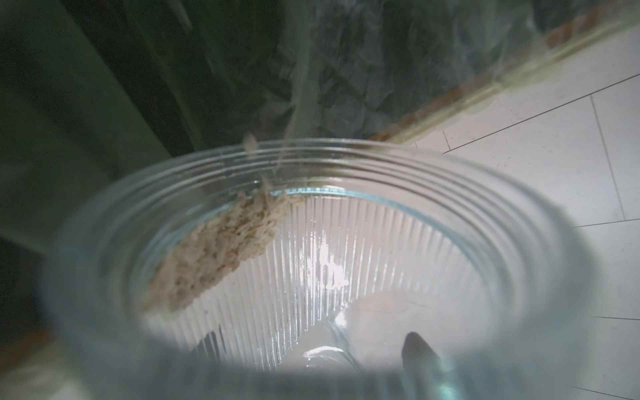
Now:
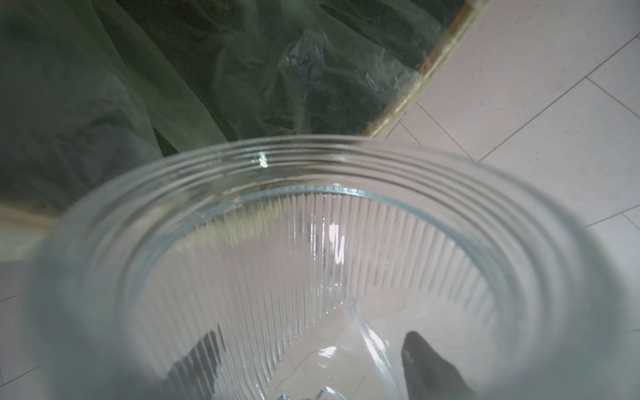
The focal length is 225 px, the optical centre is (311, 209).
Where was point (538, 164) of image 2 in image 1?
[502, 162]
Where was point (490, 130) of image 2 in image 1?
[474, 115]
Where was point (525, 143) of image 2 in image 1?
[500, 139]
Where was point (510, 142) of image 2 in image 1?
[488, 134]
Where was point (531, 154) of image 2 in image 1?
[500, 152]
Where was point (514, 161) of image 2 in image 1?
[483, 154]
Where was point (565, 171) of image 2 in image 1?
[521, 176]
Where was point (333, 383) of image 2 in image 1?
moved
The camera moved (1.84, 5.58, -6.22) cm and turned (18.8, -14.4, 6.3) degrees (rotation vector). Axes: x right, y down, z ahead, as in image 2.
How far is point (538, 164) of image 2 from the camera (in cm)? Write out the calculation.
In image 1: (502, 162)
Lens distortion: small
Corrected for the turn = (502, 162) rotated by (-18.8, 14.4, -6.3) degrees = (613, 204)
Disparity in x = 613 - 538 = 75 px
Pixels from centre = 613 - 311 = 302 px
Depth = (focal length * move right - pixels from centre * move ahead) / disparity = (225 * 1.84 - 302 * (-6.22)) / 75 = (414 - (-1878.44)) / 75 = 2292.44 / 75 = 30.6 cm
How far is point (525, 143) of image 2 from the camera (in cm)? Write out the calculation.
In image 1: (500, 139)
Lens distortion: small
Corrected for the turn = (500, 139) rotated by (-18.8, 14.4, -6.3) degrees = (596, 179)
Disparity in x = 596 - 525 = 71 px
Pixels from centre = 596 - 311 = 285 px
Depth = (focal length * move right - pixels from centre * move ahead) / disparity = (225 * 1.84 - 285 * (-6.22)) / 71 = (414 - (-1772.7)) / 71 = 2186.7 / 71 = 30.8 cm
